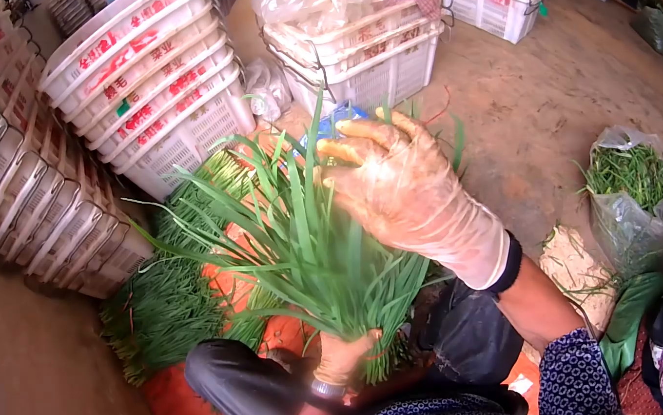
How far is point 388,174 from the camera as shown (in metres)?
0.240

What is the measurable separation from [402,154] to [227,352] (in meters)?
0.494

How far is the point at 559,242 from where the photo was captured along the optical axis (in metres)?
0.880

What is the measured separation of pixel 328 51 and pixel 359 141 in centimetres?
70.7

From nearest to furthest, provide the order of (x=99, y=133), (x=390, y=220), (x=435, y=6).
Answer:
(x=390, y=220) → (x=99, y=133) → (x=435, y=6)

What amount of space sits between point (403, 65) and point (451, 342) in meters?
1.003

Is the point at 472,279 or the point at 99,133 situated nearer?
the point at 472,279

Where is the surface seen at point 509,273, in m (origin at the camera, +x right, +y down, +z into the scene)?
(0.166, 0.067, 0.244)

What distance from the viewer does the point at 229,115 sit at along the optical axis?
1.115 meters

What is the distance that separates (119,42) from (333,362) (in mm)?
992

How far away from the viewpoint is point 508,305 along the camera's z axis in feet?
0.868

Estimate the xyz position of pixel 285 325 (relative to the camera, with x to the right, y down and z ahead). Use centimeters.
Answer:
(-15.1, 38.0, 90.8)

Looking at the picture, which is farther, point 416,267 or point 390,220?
point 416,267

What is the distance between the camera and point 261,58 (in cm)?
119.3

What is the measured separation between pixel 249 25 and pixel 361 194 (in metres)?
1.219

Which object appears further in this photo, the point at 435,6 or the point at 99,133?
the point at 435,6

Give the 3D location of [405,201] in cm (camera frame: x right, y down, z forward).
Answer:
(5.9, -0.5, 23.3)

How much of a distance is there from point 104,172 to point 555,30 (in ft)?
9.100

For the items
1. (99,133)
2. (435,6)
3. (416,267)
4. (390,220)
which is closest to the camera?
(390,220)

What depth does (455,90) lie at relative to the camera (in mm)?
1270

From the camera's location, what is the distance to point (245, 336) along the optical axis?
32.43 inches

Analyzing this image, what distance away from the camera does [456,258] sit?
9.75 inches

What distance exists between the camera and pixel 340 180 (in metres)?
0.253
